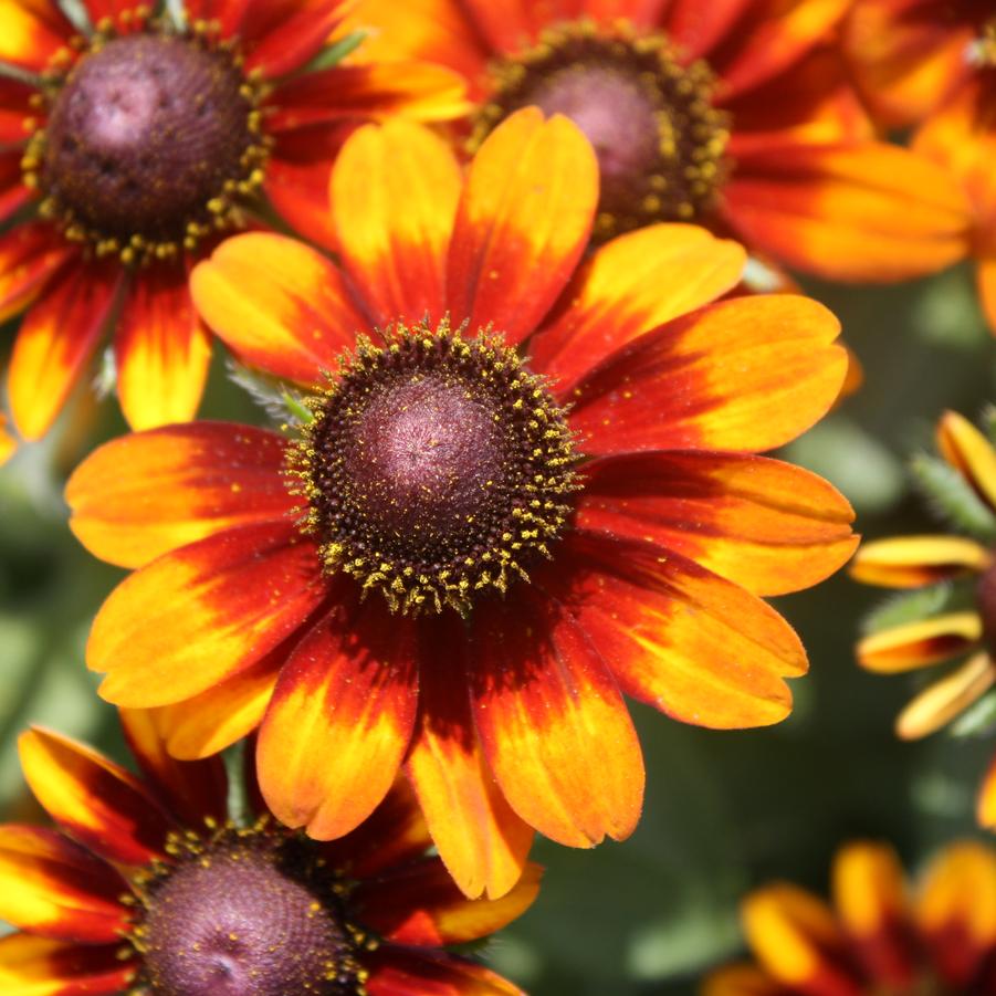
range to the ring of yellow pollen at (433, 467) ... 0.209m.
depth of pixel (808, 374) ... 0.213m.
range the daisy-like flower head at (471, 501) to the ring of yellow pollen at (433, 467) ... 0.004m.
